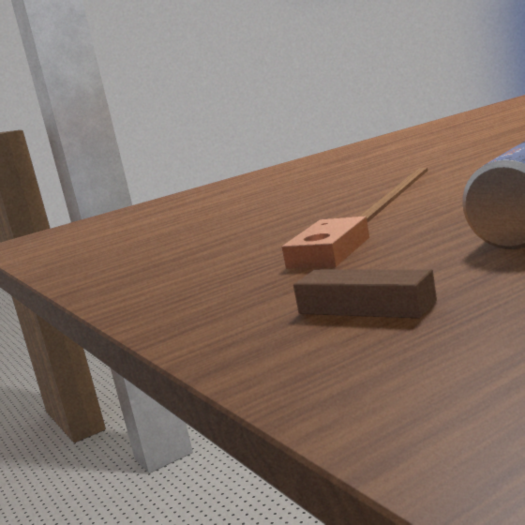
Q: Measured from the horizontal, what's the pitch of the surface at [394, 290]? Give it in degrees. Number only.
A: 87
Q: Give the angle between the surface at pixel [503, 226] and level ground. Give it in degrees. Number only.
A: 90
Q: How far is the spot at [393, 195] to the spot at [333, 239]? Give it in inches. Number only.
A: 8.5
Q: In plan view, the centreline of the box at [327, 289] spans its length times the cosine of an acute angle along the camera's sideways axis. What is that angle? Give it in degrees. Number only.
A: 33
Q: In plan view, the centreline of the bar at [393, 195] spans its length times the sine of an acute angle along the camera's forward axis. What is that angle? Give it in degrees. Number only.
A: 64
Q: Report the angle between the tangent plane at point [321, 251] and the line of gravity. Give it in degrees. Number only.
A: 0
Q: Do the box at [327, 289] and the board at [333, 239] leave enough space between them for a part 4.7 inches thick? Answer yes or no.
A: no
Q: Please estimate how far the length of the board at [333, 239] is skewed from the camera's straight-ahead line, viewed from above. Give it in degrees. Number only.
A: 31
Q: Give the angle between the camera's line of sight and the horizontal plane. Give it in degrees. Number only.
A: 15
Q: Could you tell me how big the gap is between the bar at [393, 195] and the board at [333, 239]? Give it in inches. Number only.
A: 0.5
